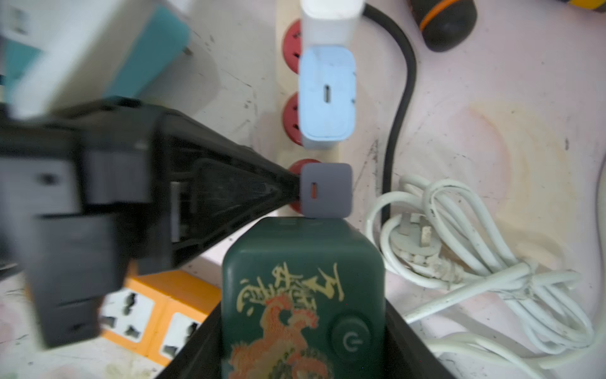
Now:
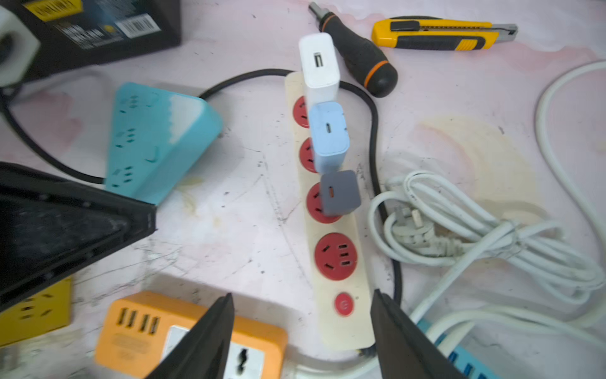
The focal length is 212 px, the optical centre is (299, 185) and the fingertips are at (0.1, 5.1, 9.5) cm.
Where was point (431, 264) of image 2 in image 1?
[420, 284]
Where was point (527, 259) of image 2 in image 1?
[527, 307]
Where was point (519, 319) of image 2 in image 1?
[485, 349]
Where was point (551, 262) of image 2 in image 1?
[550, 317]
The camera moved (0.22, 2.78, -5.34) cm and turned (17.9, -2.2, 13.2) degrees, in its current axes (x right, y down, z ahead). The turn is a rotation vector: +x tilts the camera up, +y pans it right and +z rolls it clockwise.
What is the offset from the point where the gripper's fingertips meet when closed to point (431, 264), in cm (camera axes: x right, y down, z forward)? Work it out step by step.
In image 1: (420, 284)
Lens distortion: small
Corrected for the turn = (420, 284) rotated by (-17.9, 2.2, -13.2) degrees = (491, 343)
Disparity in y = 343 - 264 = 79 px
Pixels from centre = 343 - 185 = 158 px
Depth = (focal length * move down - pixels from centre * move ahead) / disparity = (212 * 2.78 - 158 * (-5.34)) / 79 = (589.36 - (-843.72)) / 79 = 1433.08 / 79 = 18.1 cm
Right of the camera ~ 11.2 cm
Down from the camera ~ 6.3 cm
From the fingertips = (right, down, depth) - fingertips = (11.2, 6.3, 18.1) - (0.1, 5.1, 9.5) = (11.1, 1.2, 8.6) cm
Would the fingertips close on that exact spot? no
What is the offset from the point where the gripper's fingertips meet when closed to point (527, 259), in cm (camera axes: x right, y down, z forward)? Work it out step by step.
In image 1: (527, 307)
Lens distortion: small
Corrected for the turn = (527, 307) rotated by (-17.9, 2.2, -13.2) degrees = (641, 346)
Disparity in x = 641 - 527 = 114 px
Pixels from centre = 641 - 299 = 342 px
Depth = (focal length * move right - pixels from centre * move ahead) / disparity = (212 * 0.22 - 342 * (-5.34)) / 114 = (46.64 - (-1826.28)) / 114 = 1872.92 / 114 = 16.4 cm
Right of the camera ~ 17.7 cm
Down from the camera ~ 5.4 cm
From the fingertips = (right, down, depth) - fingertips = (17.7, 5.4, 16.4) - (0.1, 5.1, 9.5) = (17.6, 0.3, 6.9) cm
Would the fingertips close on that exact spot? no
